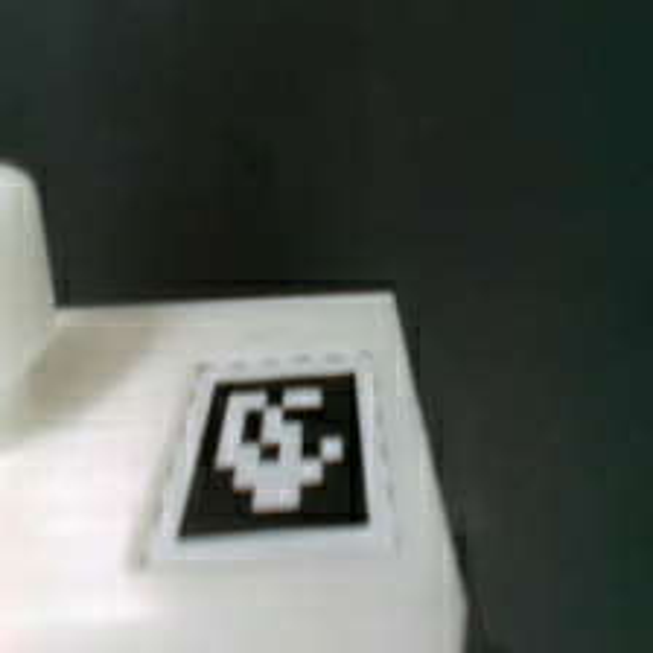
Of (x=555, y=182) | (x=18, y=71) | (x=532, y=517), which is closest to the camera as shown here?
(x=18, y=71)

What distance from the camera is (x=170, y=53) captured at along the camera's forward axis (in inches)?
5.05

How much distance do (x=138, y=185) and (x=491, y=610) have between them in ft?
0.497

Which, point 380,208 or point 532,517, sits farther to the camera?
point 532,517

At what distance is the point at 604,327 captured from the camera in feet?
0.517

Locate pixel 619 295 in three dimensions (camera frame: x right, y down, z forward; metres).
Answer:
(0.097, -0.005, 0.156)

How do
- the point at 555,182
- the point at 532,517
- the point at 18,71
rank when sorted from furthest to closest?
the point at 532,517 > the point at 555,182 > the point at 18,71

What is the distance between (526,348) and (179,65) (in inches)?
4.76

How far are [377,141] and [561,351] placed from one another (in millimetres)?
77

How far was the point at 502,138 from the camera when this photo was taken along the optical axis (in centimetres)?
14.2

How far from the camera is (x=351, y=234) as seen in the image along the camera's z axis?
0.470 ft

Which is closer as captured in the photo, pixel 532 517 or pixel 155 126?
pixel 155 126

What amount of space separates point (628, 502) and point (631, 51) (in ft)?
0.306

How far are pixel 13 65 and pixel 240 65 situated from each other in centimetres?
6.1

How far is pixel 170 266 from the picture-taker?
140 millimetres

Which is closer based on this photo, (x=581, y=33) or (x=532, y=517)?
(x=581, y=33)

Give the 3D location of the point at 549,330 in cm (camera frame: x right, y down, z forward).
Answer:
(7.4, 0.2, 15.6)

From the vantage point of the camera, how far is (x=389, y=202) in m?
0.142

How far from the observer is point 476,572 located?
0.569 feet

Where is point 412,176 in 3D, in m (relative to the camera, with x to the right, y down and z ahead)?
(0.025, -0.025, 0.141)

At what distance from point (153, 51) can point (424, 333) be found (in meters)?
0.095

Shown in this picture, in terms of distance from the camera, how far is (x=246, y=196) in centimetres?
13.8

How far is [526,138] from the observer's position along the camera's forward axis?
14.2 centimetres
